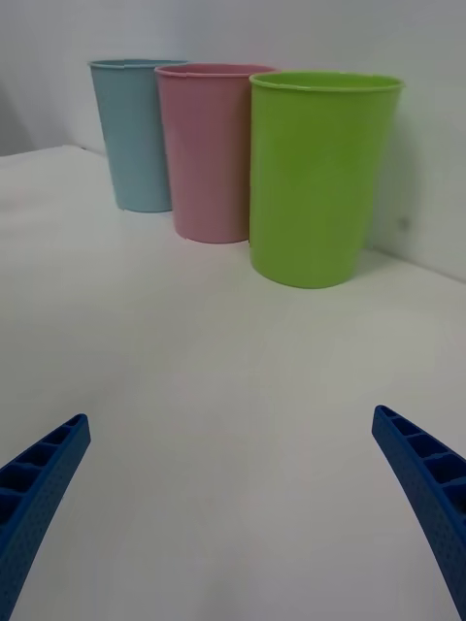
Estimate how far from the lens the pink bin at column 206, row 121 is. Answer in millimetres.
Roughly 464mm.

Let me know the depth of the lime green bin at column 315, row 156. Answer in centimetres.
38.0cm or so.

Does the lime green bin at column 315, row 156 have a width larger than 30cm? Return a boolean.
false

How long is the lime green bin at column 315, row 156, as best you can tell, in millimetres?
259mm or so.

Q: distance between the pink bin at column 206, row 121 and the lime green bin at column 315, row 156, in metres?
Around 0.162m, point to point.

